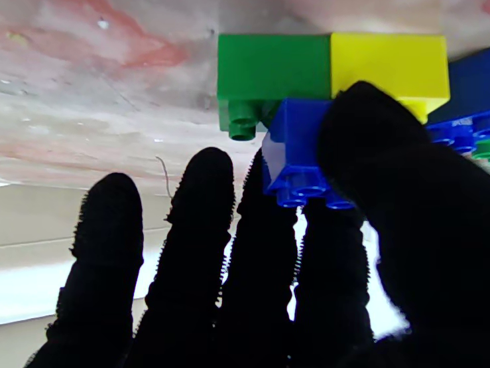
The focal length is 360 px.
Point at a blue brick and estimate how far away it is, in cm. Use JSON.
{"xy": [294, 181], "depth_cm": 10.2}
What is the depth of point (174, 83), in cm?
13.8
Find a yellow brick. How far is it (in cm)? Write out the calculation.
Position in the image: (398, 62)
Edge pixels: (332, 76), (448, 79)
Size in pixels = sqrt((448 - 332)^2 + (79 - 76)^2) = 116 px
Real size: about 3.3 cm
Distance from the camera = focal length * real size / size in pixels = 360 * 3.3 / 116 = 10.2 cm
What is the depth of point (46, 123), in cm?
19.0
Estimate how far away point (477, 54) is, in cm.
11.0
